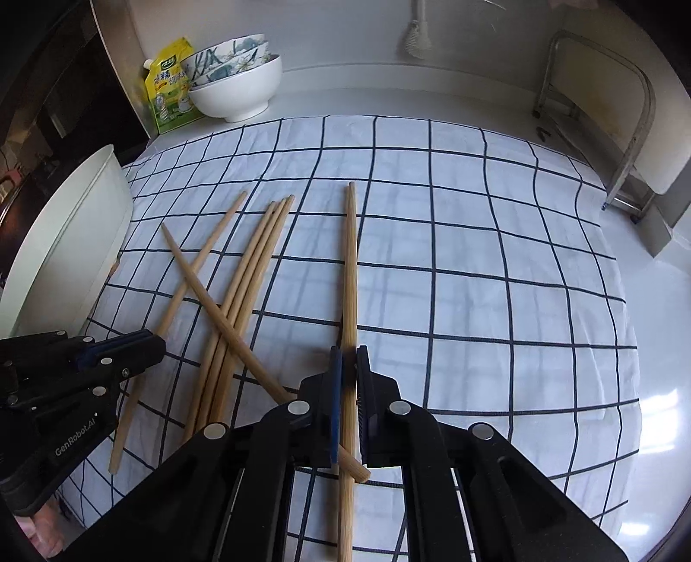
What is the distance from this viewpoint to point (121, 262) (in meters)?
0.185

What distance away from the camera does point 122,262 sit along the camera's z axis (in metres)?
0.184

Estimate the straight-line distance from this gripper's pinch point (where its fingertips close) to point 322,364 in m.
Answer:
0.013

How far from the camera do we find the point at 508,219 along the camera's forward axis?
16.1 cm

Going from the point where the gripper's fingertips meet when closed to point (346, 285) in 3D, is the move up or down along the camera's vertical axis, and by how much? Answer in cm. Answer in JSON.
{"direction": "up", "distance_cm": 4.1}

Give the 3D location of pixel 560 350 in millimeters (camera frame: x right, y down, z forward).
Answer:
(123, 32, 114)

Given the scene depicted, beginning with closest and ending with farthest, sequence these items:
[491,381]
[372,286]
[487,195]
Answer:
[491,381] → [372,286] → [487,195]

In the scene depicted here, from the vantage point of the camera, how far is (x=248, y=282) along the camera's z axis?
0.495ft

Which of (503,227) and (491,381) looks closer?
(491,381)

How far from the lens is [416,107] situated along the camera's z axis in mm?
260

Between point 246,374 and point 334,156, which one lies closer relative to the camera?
point 246,374

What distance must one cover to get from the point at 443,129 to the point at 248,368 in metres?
0.224

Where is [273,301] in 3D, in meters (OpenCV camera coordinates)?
(-0.042, 0.004, 0.148)

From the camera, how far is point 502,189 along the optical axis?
17.4cm

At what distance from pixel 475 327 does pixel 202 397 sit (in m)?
0.152

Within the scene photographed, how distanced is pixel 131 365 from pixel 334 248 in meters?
0.138

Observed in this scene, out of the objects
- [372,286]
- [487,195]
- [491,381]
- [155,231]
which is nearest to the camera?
[491,381]

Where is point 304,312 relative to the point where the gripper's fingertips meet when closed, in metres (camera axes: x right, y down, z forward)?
(-0.024, -0.027, 0.014)

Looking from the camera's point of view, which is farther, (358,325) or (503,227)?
(503,227)

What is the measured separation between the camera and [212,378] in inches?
5.00

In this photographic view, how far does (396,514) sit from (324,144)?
265 mm

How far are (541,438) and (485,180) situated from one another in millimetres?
186

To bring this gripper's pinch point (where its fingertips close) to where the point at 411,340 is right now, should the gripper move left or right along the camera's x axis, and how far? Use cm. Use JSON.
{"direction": "right", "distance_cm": 3.1}

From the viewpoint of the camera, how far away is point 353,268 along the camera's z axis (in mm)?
151

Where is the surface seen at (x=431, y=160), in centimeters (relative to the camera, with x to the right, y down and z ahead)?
(6.8, -10.9, 18.8)

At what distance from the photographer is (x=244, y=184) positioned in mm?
204

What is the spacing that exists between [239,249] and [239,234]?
0.050 feet
